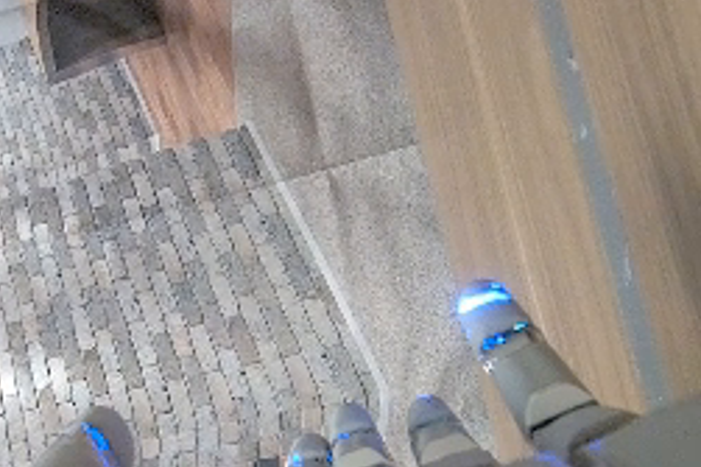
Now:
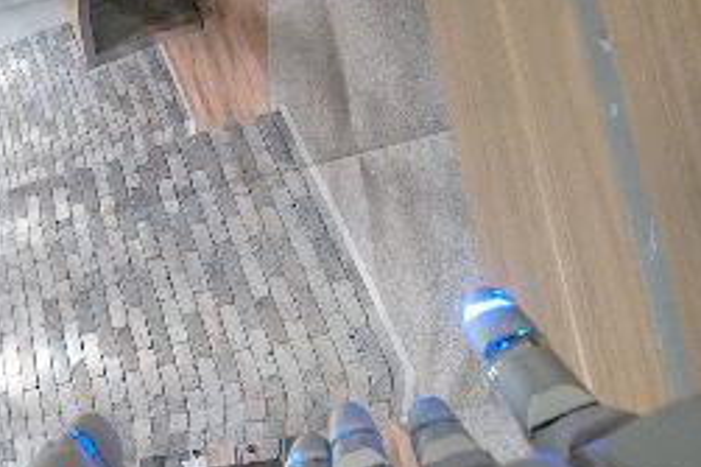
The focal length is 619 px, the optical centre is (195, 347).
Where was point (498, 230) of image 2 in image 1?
[469, 247]
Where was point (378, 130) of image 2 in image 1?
[347, 144]
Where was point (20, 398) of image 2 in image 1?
out of view
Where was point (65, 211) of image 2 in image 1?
[28, 231]
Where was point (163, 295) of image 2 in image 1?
[131, 316]
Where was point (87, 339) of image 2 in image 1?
[54, 364]
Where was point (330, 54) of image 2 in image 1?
[296, 68]
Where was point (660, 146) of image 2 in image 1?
[633, 171]
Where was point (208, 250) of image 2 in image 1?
[176, 269]
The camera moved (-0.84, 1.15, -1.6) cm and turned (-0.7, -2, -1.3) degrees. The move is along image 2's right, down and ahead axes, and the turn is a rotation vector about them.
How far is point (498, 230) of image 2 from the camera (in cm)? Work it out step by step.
Same point in image 1: (469, 247)
Lens distortion: small, but non-square pixels can throw off triangulation
Depth ≈ 43.8 cm
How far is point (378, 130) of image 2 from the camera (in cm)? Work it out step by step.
Same point in image 1: (347, 144)
Lens distortion: small, but non-square pixels can throw off triangulation
Depth ≈ 54.5 cm
